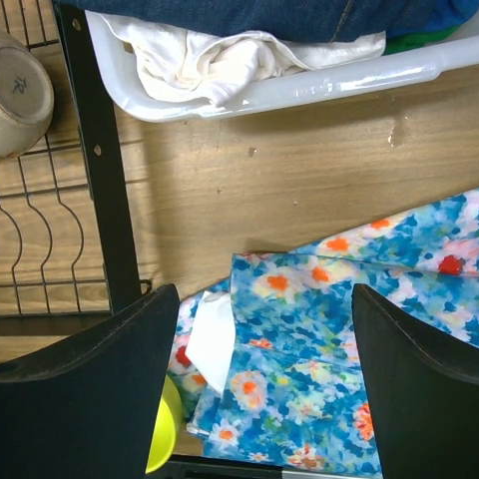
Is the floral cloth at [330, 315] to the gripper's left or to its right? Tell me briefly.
Right, judging by the image.
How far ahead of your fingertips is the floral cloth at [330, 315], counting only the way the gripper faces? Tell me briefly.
8.5cm or so.
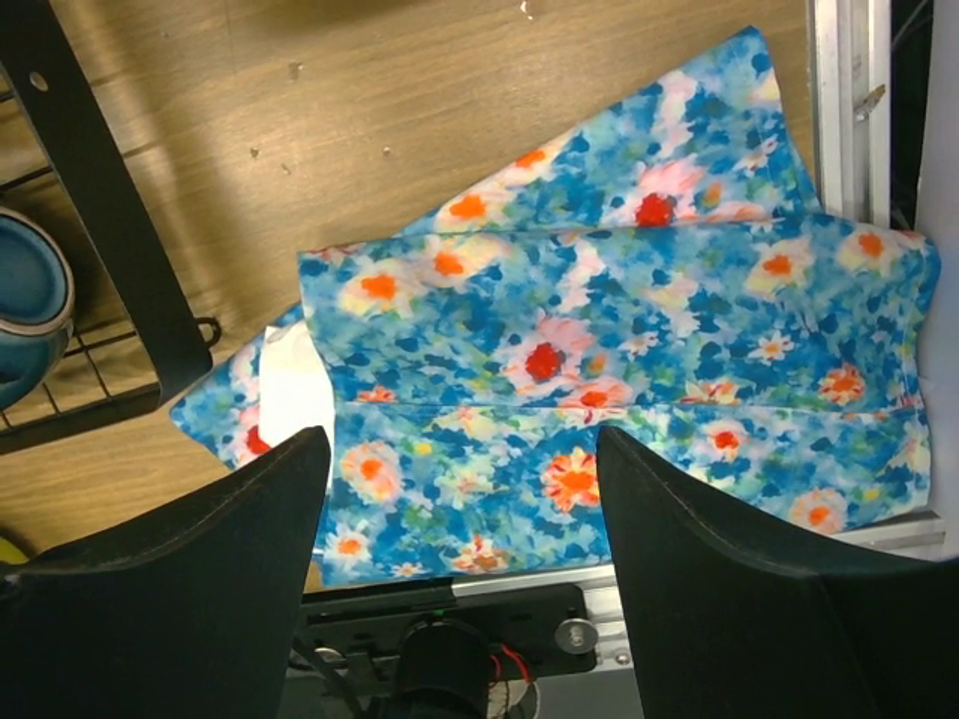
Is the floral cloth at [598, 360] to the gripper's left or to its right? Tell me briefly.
Right, judging by the image.
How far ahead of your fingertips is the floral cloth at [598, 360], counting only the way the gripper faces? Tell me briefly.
12.4cm or so.
